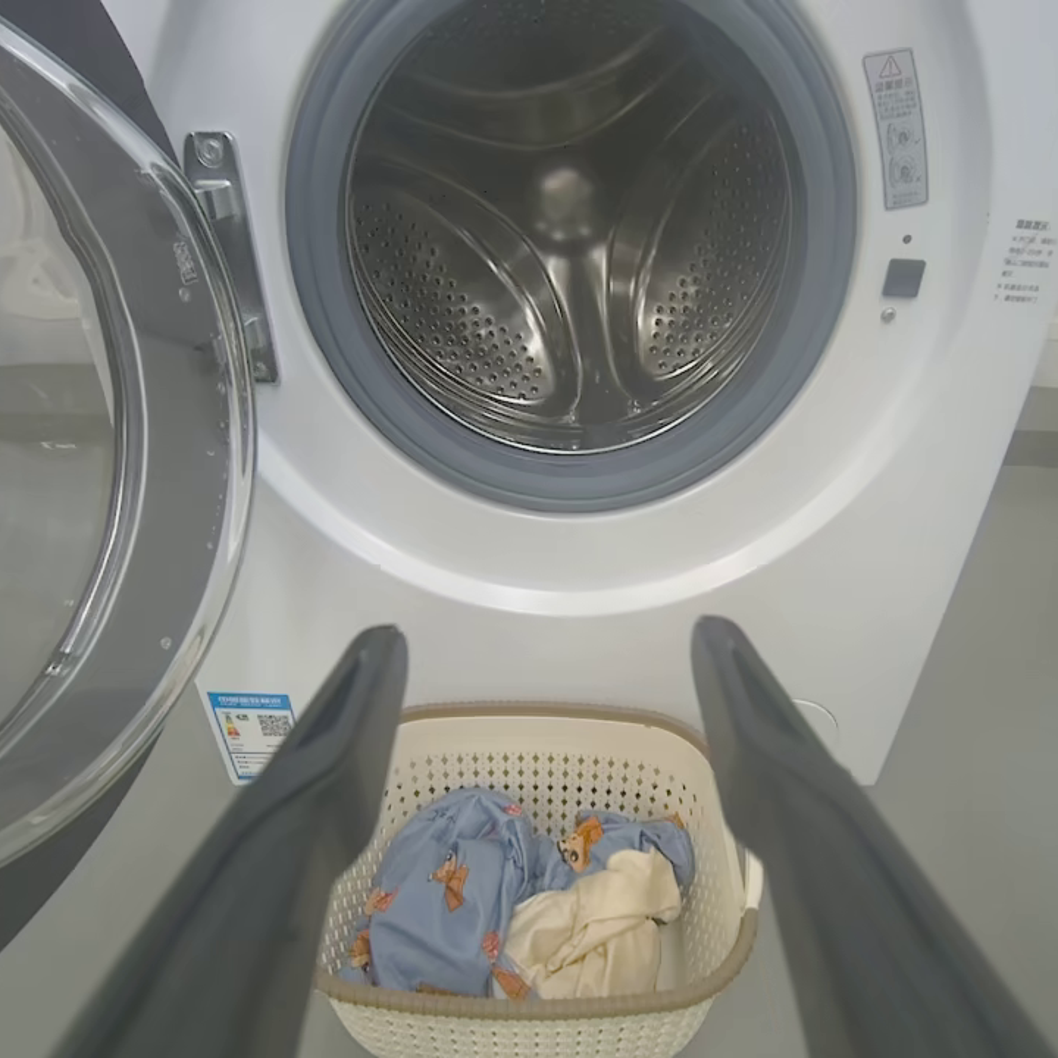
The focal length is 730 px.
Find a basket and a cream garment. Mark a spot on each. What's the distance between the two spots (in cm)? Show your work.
Basket: at (578, 758), depth ≈ 57.6 cm
Cream garment: at (585, 930), depth ≈ 46.9 cm
Gap in the image plane ≈ 7.7 cm
Depth gap = 57.6 − 46.9 = 10.7 cm
Straight-line distance = √(gap in the image plane² + depth gap²) = √(7.7² + 10.7²) = 13.2 cm
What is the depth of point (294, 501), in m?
0.48
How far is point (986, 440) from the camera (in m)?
0.47
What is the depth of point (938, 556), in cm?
51.1
